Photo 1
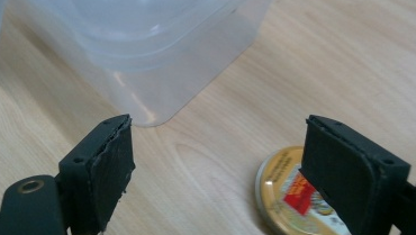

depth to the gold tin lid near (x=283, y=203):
6.7 inches
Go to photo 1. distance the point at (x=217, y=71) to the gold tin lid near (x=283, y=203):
5.2 inches
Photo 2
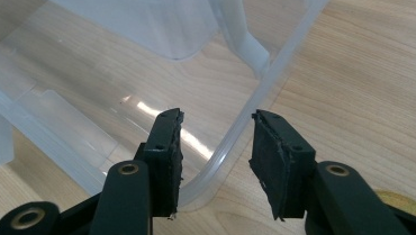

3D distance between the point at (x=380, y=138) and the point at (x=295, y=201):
6.2 inches
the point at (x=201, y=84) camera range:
9.0 inches
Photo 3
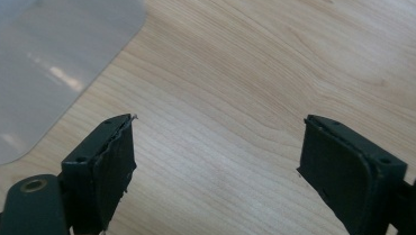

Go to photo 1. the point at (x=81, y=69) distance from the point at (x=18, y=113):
2.5 inches
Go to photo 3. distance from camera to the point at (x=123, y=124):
3.6 inches
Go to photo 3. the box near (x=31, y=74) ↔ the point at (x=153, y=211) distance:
5.5 inches
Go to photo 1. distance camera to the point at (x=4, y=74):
8.4 inches
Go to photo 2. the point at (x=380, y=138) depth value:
7.7 inches
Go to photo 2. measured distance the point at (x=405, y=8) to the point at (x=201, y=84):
8.4 inches
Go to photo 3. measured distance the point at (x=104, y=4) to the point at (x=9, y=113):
4.6 inches
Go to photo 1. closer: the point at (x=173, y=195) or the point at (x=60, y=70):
the point at (x=173, y=195)
